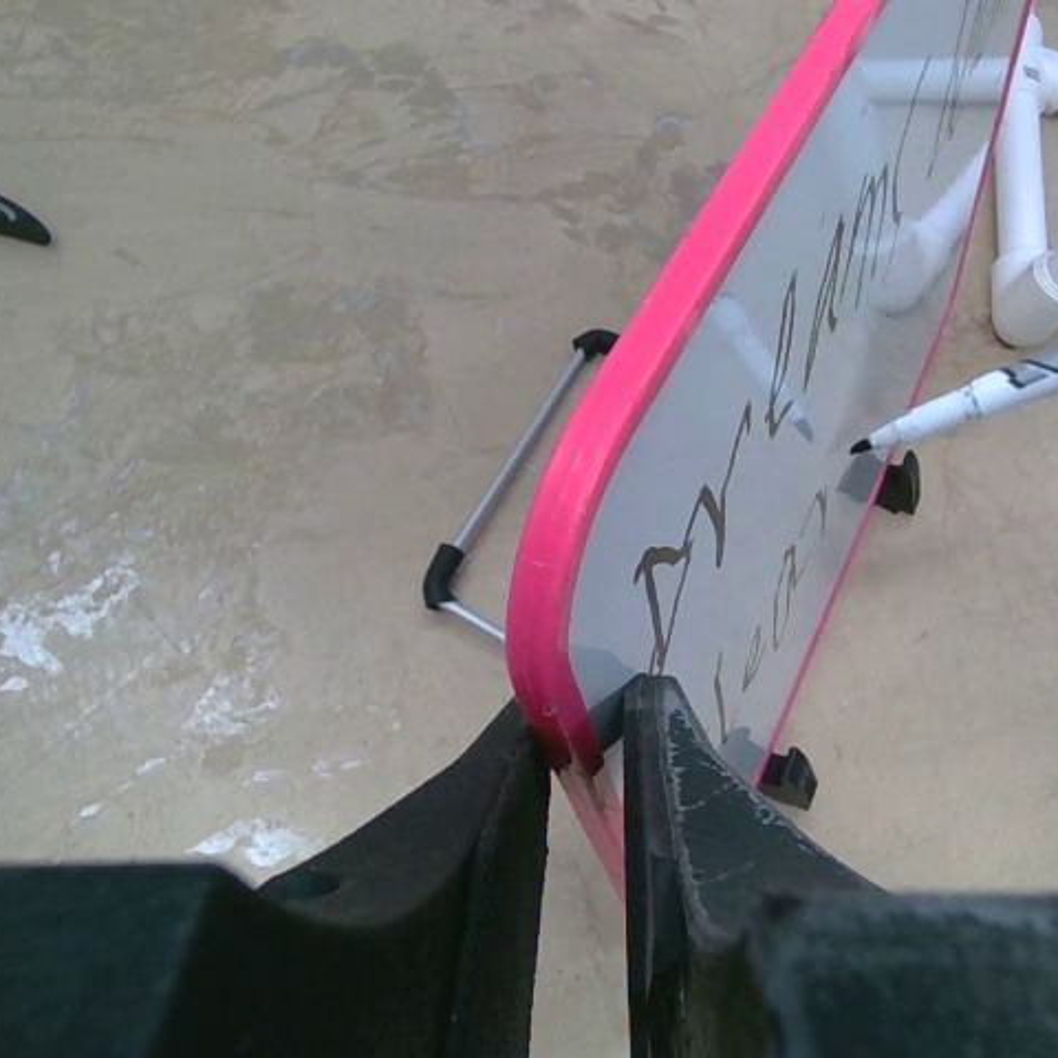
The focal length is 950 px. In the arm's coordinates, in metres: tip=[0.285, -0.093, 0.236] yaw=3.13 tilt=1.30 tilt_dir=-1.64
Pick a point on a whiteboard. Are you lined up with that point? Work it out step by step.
Whiteboard: at (699, 508)
Spot straight below the gripper: (602, 692)
Gap right in the image: about 0.012 m
Gap up in the image: about 0.026 m
Image right, in the arm's axes = (cos(yaw), sin(yaw)) = (cos(3.13), sin(3.13)) = (-1.000, 0.012)
Image up, in the arm's axes = (-sin(yaw), cos(yaw)) = (-0.012, -1.000)
Move = gap right * image right + gap up * image up = 0.012 * (-1.000, 0.012) + 0.026 * (-0.012, -1.000) = (-0.012, -0.026) m
Target = tip + move = (0.285, -0.093) + (-0.012, -0.026) = (0.273, -0.119) m
Distance to move = sqrt((-0.012)^2 + (-0.026)^2) = 0.029 m
Lined up (within 0.02 m)? 0.029 >= 0.02, so no
